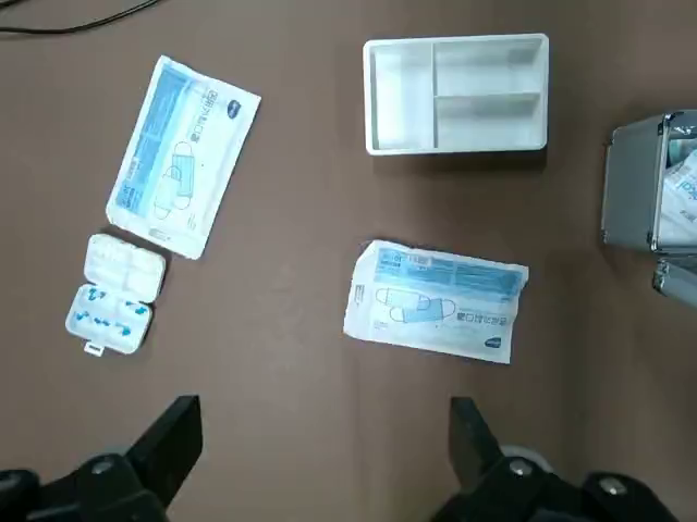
Along whichever side is longest, how long is the pill box at (x=110, y=314)? Answer: It measures roughly 174 mm.
I'm curious how wide the pill box at (x=110, y=314) is. Answer: Around 110 mm, I'd say.
Estimate depth: the pill box at (x=110, y=314). Answer: Around 612 mm.
Give the depth of the case at (x=637, y=147) relative to the camera. Answer: I'd estimate 505 mm.
